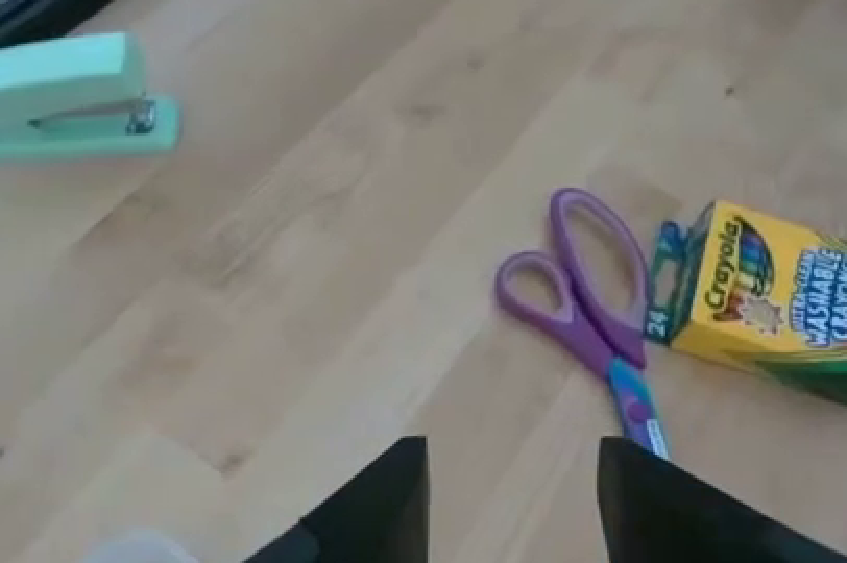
Q1. Robot, how far forward along the tool axis is the scissors at pixel 595,313 from your fingertips? A rough figure will do. Tell me briefly.
A1. Around 207 mm to go.

Q2. Does the extended centerline of the gripper come within 30 mm of the scissors at pixel 595,313?
A2. no

